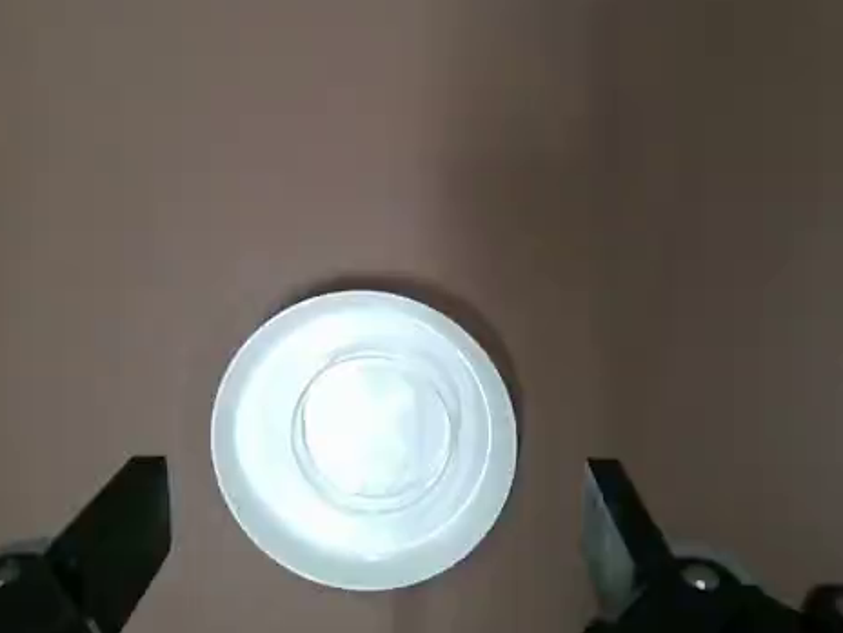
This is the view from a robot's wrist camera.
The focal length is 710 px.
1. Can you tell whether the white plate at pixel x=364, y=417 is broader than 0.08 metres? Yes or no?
Yes
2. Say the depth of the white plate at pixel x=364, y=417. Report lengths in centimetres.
43.7 centimetres
